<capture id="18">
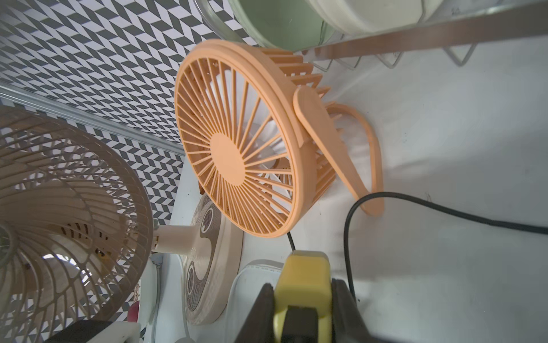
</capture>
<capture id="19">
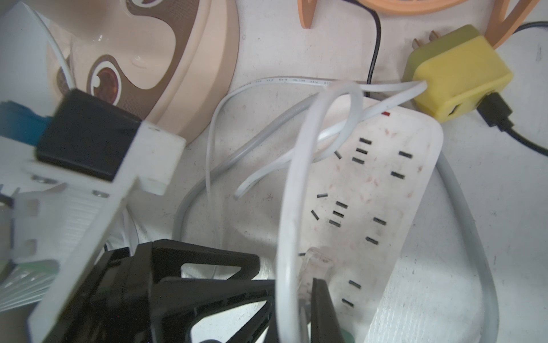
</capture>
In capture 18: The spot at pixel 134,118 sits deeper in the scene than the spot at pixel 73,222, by 45 cm.
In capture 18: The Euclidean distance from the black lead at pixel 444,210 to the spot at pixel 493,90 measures 6 cm.
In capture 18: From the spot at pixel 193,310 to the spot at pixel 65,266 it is 15 cm.
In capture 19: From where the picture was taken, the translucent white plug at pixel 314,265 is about 13 cm away.
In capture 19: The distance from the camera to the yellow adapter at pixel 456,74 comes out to 11 cm.
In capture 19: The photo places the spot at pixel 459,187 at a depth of 14 cm.
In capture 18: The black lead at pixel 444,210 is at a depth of 11 cm.
